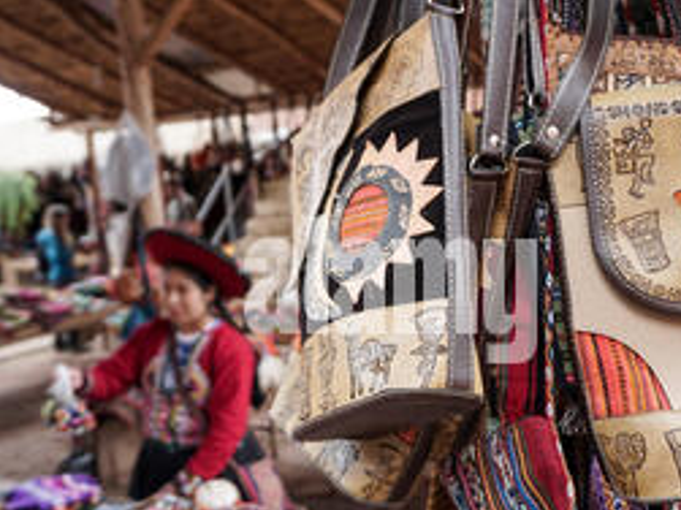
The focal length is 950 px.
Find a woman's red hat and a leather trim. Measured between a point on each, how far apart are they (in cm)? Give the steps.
Woman's red hat: at (196, 259), depth: about 270.7 cm
Leather trim: at (457, 204), depth: about 82.0 cm
Offset across the image: about 61.9 cm
Depth offset = 270.7 - 82.0 = 188.7 cm
Total distance = sqrt(offset across the image^2 + depth offset^2) = sqrt(61.9^2 + 188.7^2) = 198.6 cm
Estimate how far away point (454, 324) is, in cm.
79.9
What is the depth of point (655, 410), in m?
0.84
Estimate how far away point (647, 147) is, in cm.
84.9
